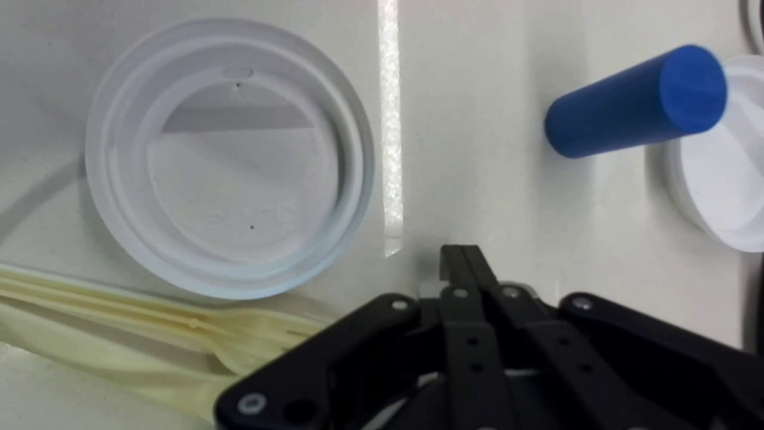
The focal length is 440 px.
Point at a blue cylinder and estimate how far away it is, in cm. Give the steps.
Location: (632, 101)
Opposite edges: (622, 71), (651, 143)
Apparent size = √((651 - 622)² + (143 - 71)²) = 78 px
Physical size ≈ 2.8 cm
Depth = focal length × physical size / apparent size = 440 × 2.8 / 78 = 15.8 cm
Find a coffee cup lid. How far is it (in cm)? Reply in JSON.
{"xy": [239, 174], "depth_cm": 16.5}
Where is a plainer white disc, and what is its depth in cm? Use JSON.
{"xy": [725, 174], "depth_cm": 22.1}
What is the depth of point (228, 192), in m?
0.165
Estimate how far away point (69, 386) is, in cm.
15.2
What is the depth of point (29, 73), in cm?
14.9
